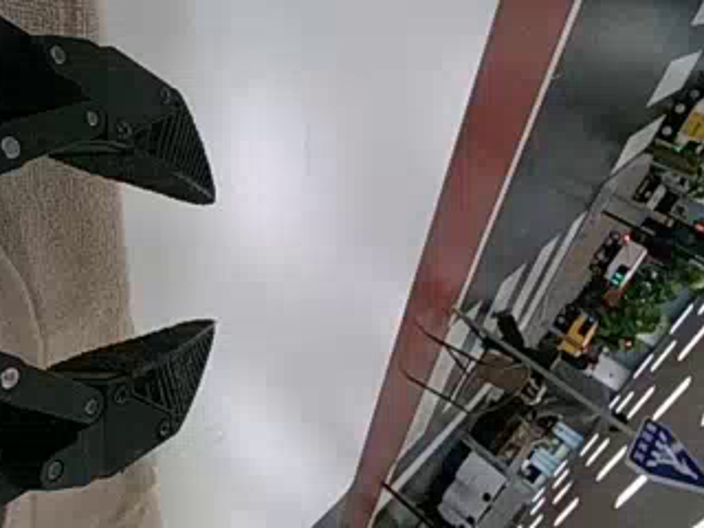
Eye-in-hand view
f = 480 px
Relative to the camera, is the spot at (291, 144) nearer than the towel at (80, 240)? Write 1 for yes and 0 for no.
0
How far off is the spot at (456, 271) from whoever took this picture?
Close to 3.40 meters.
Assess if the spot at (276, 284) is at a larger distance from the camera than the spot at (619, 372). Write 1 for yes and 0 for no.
0
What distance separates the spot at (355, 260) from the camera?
About 0.47 meters from the camera.
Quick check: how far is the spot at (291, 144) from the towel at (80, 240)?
It's about 0.14 meters.
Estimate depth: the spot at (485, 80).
Its depth is about 2.22 meters.
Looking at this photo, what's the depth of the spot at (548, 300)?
Its depth is about 7.48 meters.
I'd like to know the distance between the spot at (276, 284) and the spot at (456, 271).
Straight line: 3.11 meters.
